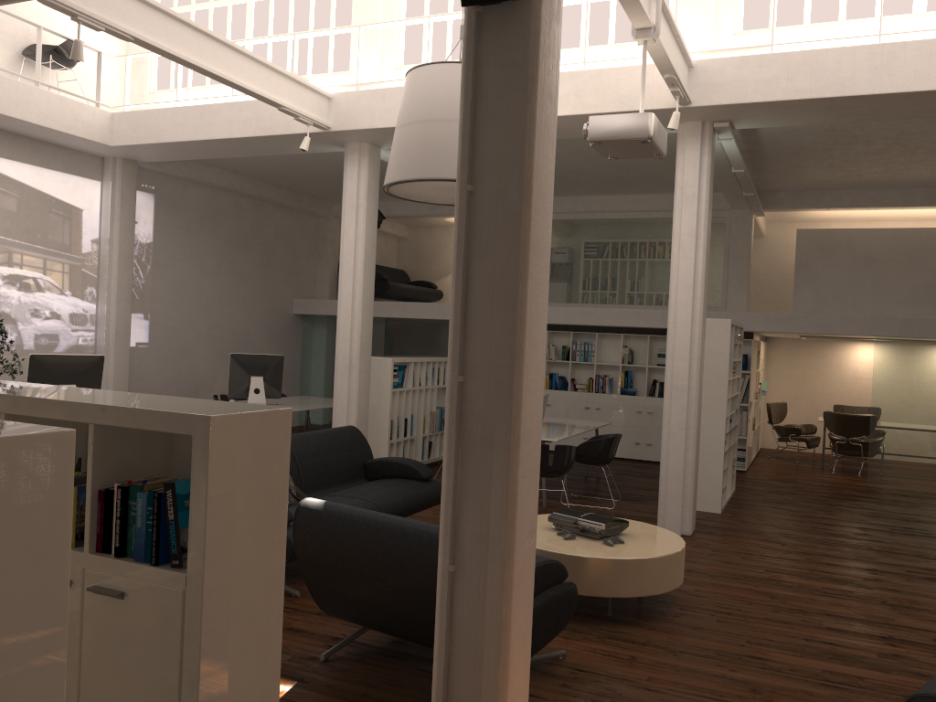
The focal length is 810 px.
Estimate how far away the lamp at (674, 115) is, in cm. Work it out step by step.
Opposite edges: (679, 96), (669, 129)
True span ≈ 37.0 cm
Span in the image = √((679 − 669)² + (129 − 96)²) = 34 px
Distance = focal length × true span / span in the image = 810 × 37.0 / 34 = 881.5 cm
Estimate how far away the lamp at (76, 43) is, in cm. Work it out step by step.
Opposite edges: (77, 20), (77, 62)
True span ≈ 38.0 cm
Span in the image = 62 − 20 = 42 px
Distance = focal length × true span / span in the image = 810 × 38.0 / 42 = 732.9 cm
